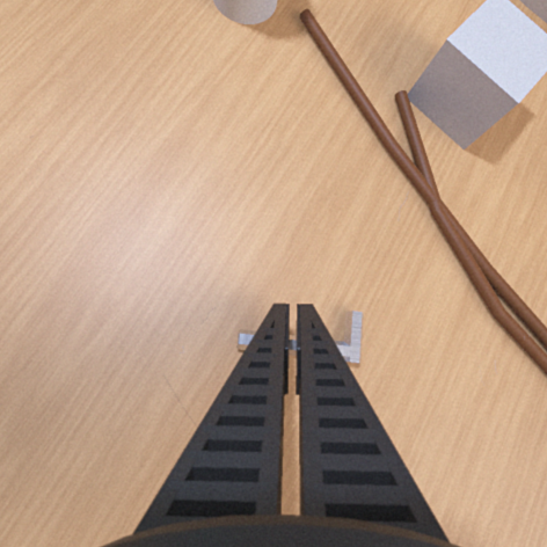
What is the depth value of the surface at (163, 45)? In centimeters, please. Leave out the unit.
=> 15.6
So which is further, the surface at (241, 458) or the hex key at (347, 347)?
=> hex key at (347, 347)
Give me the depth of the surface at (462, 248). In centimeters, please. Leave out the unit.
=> 15.1
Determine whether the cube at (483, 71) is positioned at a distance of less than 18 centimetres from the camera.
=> Yes.
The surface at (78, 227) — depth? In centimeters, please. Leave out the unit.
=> 13.8
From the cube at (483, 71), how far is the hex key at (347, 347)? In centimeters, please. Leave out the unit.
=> 10.1
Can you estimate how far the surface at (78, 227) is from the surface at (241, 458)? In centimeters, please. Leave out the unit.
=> 10.0
